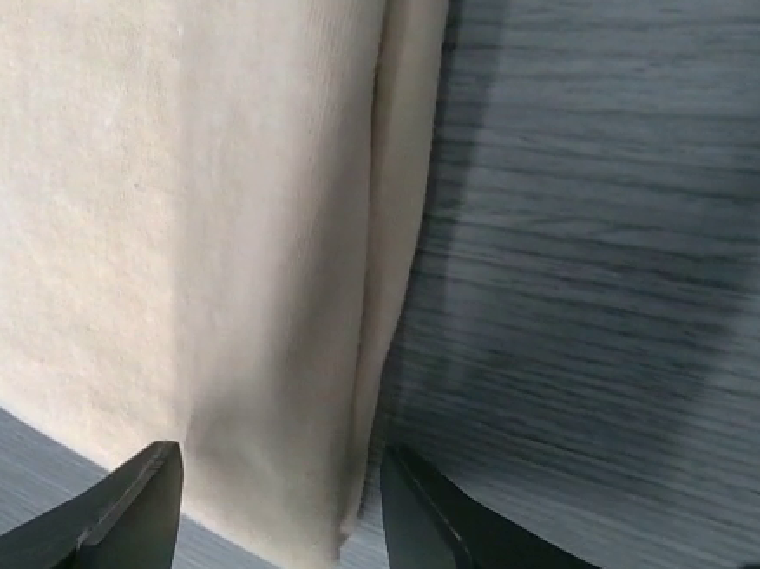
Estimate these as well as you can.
Tell the distance of the fingers tips to the tan cloth located at (124,188).
a. 6.9 centimetres
b. 22.7 centimetres
c. 15.3 centimetres
d. 10.3 centimetres
a
